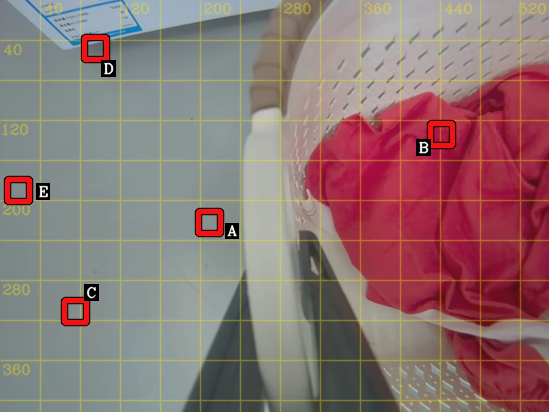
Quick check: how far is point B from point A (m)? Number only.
0.180
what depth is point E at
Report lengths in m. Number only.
0.234
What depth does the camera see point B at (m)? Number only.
0.179
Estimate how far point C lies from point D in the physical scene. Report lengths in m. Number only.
0.214
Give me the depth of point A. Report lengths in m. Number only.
0.226
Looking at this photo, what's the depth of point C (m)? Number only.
0.230
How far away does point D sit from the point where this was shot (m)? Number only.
0.233
